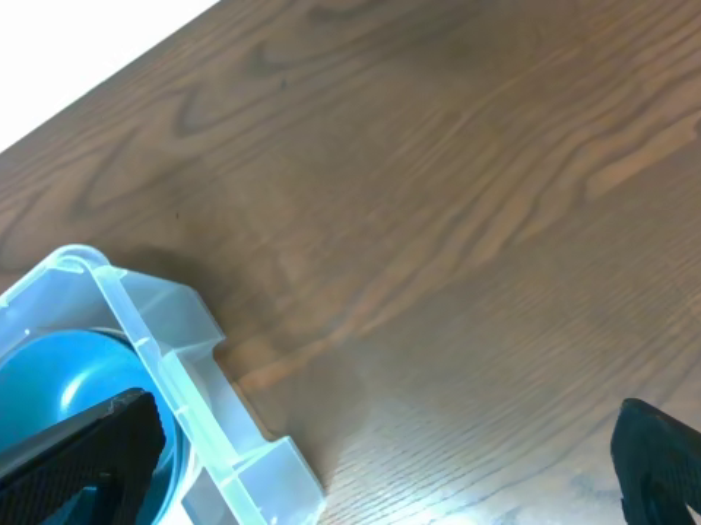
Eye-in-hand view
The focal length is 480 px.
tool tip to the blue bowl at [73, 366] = 0.39 m.
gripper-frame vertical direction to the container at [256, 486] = Down.
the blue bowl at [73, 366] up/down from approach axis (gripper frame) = 0.17 m down.
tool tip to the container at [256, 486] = 0.27 m.
